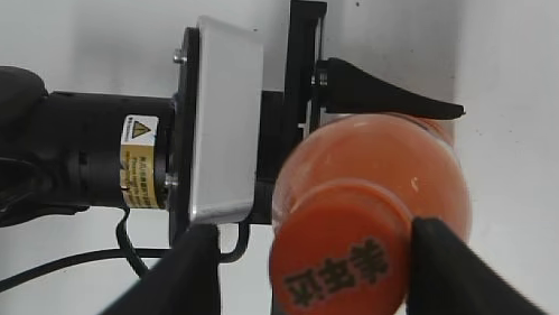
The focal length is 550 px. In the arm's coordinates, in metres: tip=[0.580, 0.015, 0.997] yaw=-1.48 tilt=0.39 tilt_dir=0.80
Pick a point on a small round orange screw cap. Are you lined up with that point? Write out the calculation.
Small round orange screw cap: at (339, 275)
Where the gripper would land: (316, 266)
Error right in the picture ~ 0.007 m
Error up in the picture ~ 0.002 m
Picture right, in the arm's axes = (cos(yaw), sin(yaw)) = (cos(-1.48), sin(-1.48)) = (0.091, -0.996)
Picture up, in the arm's axes = (-sin(yaw), cos(yaw)) = (0.996, 0.091)
Move = error right * picture right + error up * picture up = 0.007 * (0.091, -0.996) + 0.002 * (0.996, 0.091) = (0.003, -0.007) m
Goal = tip + move = (0.580, 0.015) + (0.003, -0.007) = (0.583, 0.008) m
Length of the move = sqrt(0.003**2 + (-0.007)**2) = 0.008 m
Lined up (within 0.02 m)? 0.008 < 0.02, so yes
